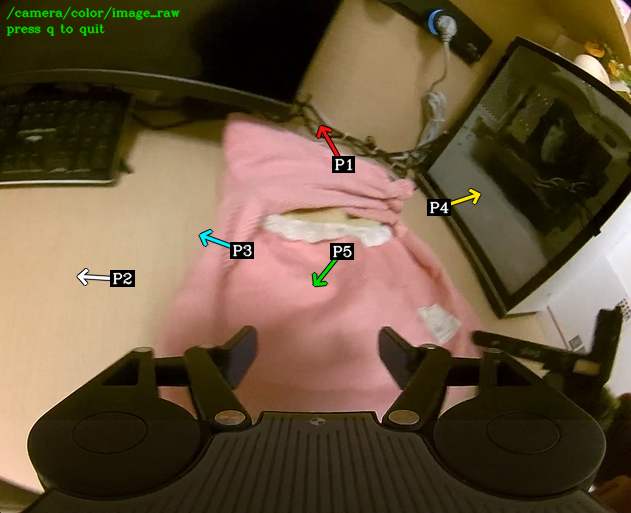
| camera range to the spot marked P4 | 49.3 cm |
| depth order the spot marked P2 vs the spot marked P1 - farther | The spot marked P1 |
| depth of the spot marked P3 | 28.0 cm |
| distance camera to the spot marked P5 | 27.2 cm |
